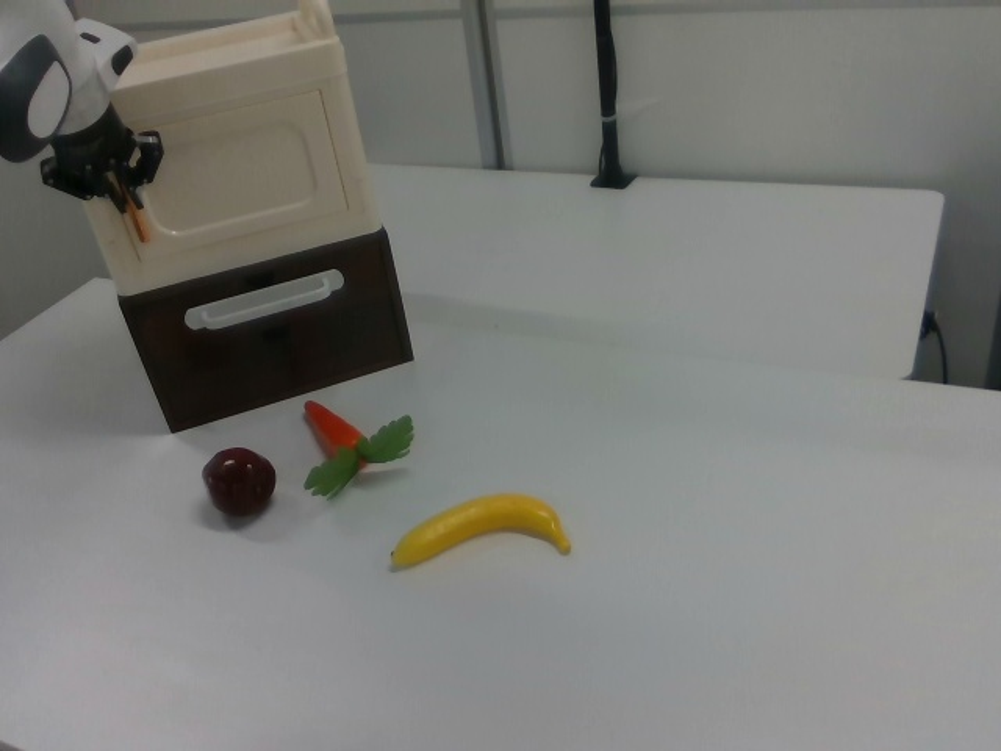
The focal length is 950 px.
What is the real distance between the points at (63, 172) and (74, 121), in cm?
12.9
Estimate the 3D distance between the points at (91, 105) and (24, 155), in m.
0.120
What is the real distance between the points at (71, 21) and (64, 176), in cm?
21.5
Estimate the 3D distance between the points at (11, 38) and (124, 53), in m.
0.168
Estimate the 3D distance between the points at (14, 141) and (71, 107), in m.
0.116
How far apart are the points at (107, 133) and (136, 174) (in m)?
0.103
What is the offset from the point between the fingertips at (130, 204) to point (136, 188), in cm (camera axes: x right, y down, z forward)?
1.9, -1.3, -3.0
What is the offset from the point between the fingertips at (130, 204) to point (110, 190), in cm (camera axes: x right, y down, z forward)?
-0.5, -0.8, -4.6
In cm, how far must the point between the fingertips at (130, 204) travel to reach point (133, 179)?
5.7
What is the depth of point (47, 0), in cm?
82.6
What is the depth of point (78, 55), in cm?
89.1
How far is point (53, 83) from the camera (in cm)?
82.8
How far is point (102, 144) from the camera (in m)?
0.979
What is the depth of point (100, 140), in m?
0.973
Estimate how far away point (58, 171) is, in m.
1.031
